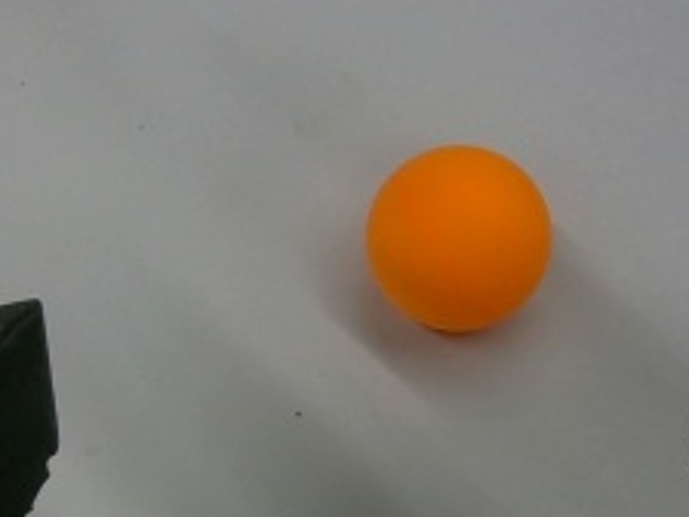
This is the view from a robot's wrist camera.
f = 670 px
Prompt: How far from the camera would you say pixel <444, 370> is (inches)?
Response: 6.1

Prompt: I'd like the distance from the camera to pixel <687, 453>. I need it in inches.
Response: 5.9

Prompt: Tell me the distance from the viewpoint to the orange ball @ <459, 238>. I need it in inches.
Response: 5.2

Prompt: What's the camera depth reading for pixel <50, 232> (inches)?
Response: 6.5

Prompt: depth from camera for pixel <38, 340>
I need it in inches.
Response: 3.2

